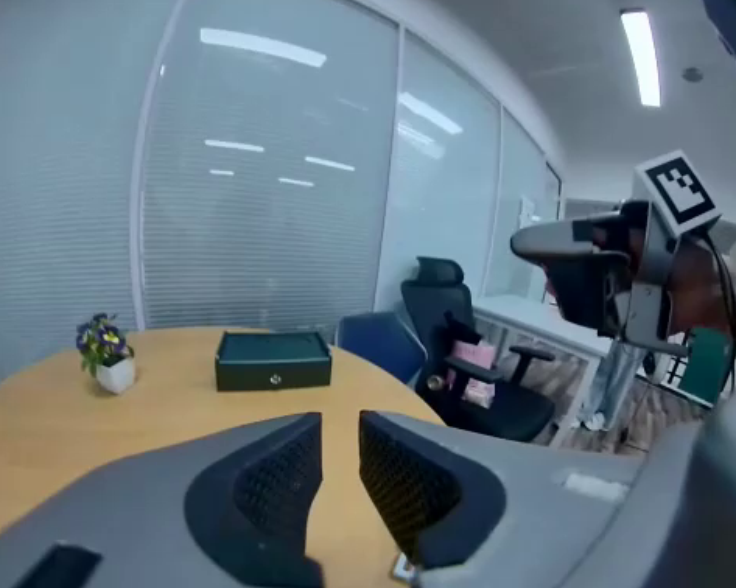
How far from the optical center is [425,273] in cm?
133.7

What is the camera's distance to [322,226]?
104.8 centimetres

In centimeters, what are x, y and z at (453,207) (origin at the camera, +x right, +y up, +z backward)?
(58.2, 57.7, -150.8)

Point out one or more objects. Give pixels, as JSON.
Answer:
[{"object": "fan", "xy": [400, 567]}]

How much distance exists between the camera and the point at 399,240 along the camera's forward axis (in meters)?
1.306

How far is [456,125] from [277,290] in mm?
1563

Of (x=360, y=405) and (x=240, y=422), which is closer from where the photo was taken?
(x=240, y=422)

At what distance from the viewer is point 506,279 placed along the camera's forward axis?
2187 mm

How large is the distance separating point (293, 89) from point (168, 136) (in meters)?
0.560

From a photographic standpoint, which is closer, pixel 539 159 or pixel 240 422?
pixel 240 422

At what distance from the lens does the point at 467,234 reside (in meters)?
1.655

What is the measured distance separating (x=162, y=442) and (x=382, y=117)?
1483 mm

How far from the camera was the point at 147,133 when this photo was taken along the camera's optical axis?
1.796 ft

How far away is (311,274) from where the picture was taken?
1.074m

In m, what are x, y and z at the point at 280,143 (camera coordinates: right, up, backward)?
(-0.355, 0.639, -0.850)

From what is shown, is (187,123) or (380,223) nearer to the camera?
(187,123)

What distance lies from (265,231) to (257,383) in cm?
68.4

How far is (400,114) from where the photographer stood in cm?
111.6
